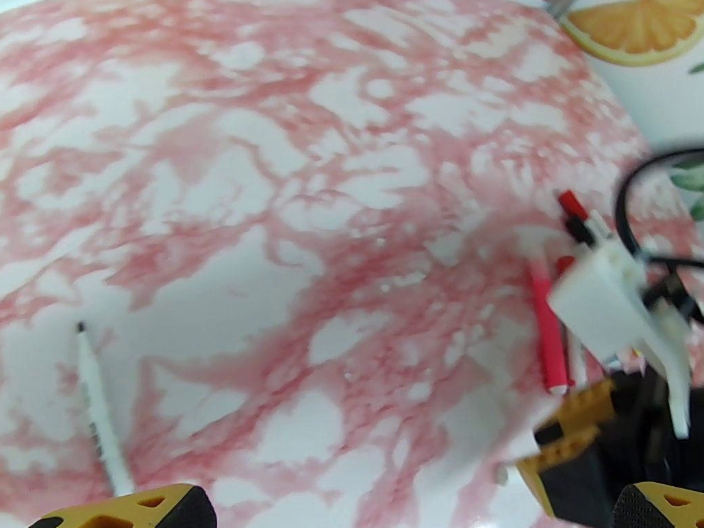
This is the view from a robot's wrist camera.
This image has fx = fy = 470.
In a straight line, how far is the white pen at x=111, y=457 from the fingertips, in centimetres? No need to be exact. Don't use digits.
Nineteen centimetres.
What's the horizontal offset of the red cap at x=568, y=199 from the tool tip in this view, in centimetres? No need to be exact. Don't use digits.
Right: eighteen centimetres.
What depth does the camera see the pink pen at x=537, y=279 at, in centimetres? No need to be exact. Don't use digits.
Thirty-nine centimetres.
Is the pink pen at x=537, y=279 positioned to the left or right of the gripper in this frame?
Right.
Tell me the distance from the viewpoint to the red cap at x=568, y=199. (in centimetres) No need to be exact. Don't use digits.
Forty-five centimetres.
